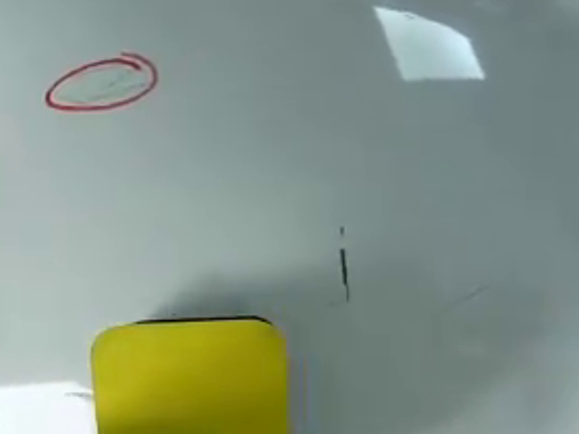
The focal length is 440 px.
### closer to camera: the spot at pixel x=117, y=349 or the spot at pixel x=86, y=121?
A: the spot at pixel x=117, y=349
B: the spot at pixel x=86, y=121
A: the spot at pixel x=117, y=349

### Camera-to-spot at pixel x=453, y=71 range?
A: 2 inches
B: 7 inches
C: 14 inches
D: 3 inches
B: 7 inches

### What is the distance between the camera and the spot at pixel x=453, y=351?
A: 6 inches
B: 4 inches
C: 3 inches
A: 6 inches

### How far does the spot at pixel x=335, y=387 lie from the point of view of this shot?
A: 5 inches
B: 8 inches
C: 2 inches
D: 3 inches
A: 5 inches

